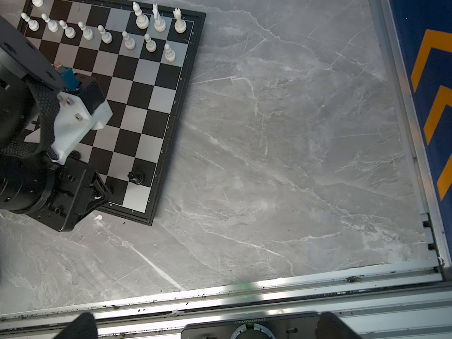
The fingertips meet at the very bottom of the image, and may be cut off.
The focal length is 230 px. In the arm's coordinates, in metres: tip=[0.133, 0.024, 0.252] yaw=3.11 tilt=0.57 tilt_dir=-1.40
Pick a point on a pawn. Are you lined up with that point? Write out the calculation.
Pawn: at (106, 36)
Going straight down, the gripper lands at: (224, 246)
Offset right in the image ≈ -0.183 m
Offset up in the image ≈ 0.306 m
Image right, in the arm's axes = (cos(yaw), sin(yaw)) = (cos(3.11), sin(3.11)) = (-1.000, 0.032)
Image up, in the arm's axes = (-sin(yaw), cos(yaw)) = (-0.032, -1.000)
Move = offset right · image right + offset up · image up = -0.183 · (-1.000, 0.032) + 0.306 · (-0.032, -1.000) = (0.173, -0.312) m
Goal = tip + move = (0.133, 0.024) + (0.173, -0.312) = (0.306, -0.288) m
Length of the move = √(0.173² + (-0.312)²) = 0.357 m
Lined up (within 0.02 m)? 0.357 ≥ 0.02, so no
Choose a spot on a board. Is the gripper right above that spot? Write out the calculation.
Board: at (142, 83)
Going straight down, the gripper lands at: (224, 246)
Offset right in the image ≈ -0.124 m
Offset up in the image ≈ 0.234 m
Image right, in the arm's axes = (cos(yaw), sin(yaw)) = (cos(3.11), sin(3.11)) = (-1.000, 0.032)
Image up, in the arm's axes = (-sin(yaw), cos(yaw)) = (-0.032, -1.000)
Move = offset right · image right + offset up · image up = -0.124 · (-1.000, 0.032) + 0.234 · (-0.032, -1.000) = (0.117, -0.238) m
Goal = tip + move = (0.133, 0.024) + (0.117, -0.238) = (0.250, -0.214) m
Length of the move = √(0.117² + (-0.238)²) = 0.265 m
Lined up (within 0.02 m)? 0.265 ≥ 0.02, so no
